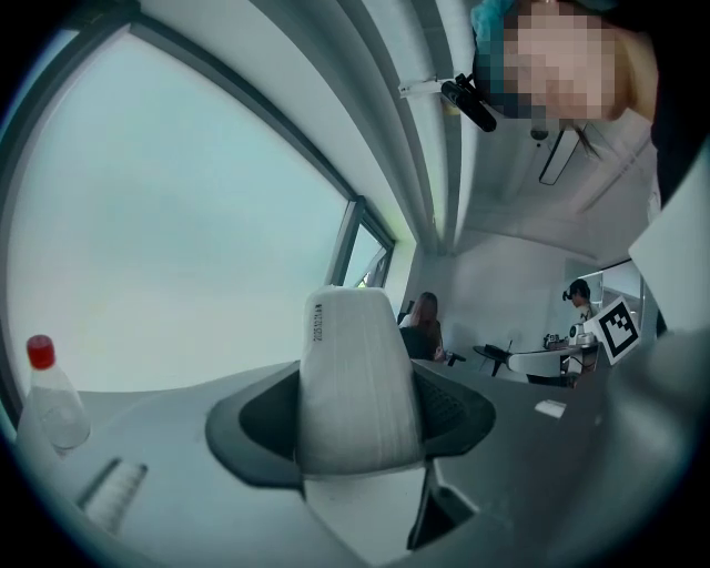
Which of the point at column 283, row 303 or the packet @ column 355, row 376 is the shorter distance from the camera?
the packet @ column 355, row 376

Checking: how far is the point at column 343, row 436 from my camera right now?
68 millimeters

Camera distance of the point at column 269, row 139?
585 millimeters

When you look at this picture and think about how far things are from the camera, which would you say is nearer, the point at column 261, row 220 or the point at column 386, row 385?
the point at column 386, row 385

